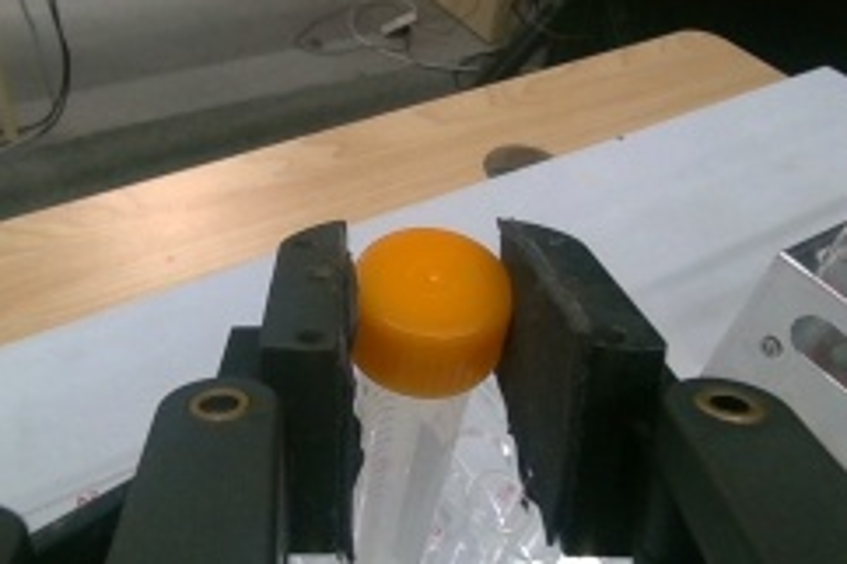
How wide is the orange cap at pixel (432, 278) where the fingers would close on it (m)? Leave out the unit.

0.018

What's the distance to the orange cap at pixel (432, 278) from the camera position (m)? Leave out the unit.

0.091

